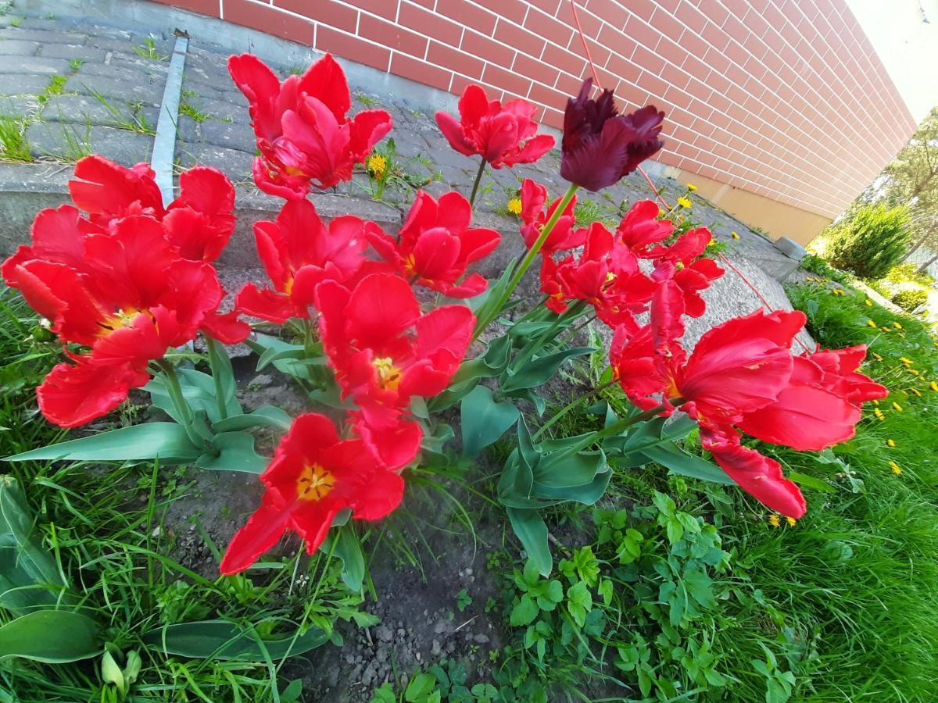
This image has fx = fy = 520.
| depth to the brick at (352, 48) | 148 centimeters |
